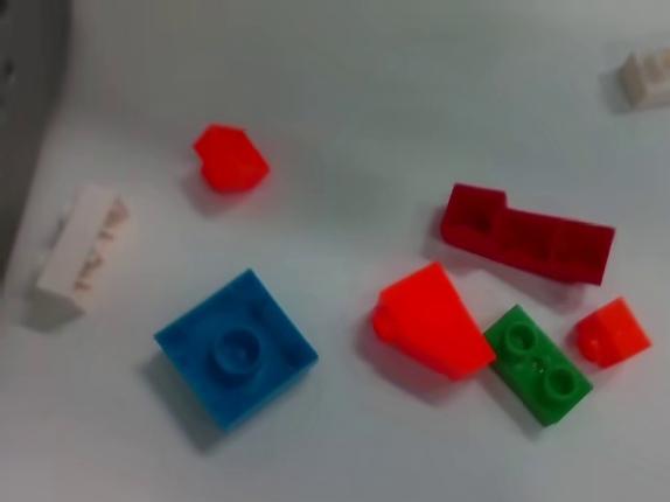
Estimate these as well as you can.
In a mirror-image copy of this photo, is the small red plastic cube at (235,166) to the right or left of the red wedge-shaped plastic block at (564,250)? right
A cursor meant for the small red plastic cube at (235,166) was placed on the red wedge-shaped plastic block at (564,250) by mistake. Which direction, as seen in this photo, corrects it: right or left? left
